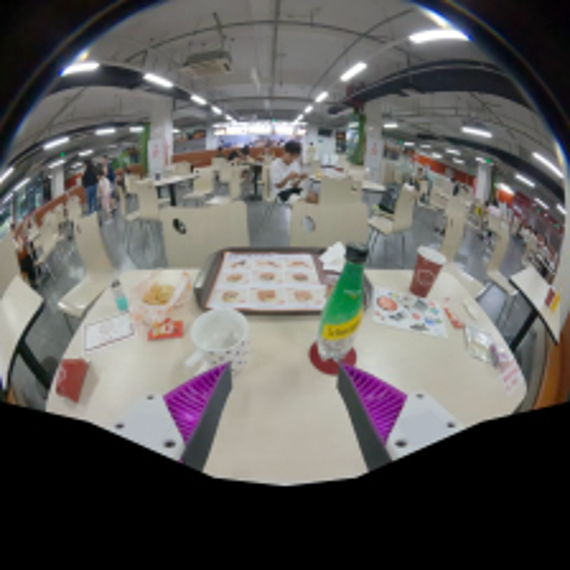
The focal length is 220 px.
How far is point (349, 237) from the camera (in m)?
0.882
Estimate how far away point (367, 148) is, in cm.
510.4
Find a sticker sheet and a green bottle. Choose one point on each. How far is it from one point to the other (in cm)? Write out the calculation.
Sticker sheet: pixel (408, 314), depth ≈ 48.2 cm
Green bottle: pixel (344, 306), depth ≈ 25.9 cm
Offset in the image plane ≈ 23.3 cm
Depth offset = 48.2 − 25.9 = 22.3 cm
Straight-line distance = √(offset in the image plane² + depth offset²) = √(23.3² + 22.3²) = 32.3 cm
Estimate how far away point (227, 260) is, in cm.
64.4
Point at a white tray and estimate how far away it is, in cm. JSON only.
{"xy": [268, 281], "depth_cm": 56.5}
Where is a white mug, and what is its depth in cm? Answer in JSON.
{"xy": [222, 334], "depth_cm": 36.9}
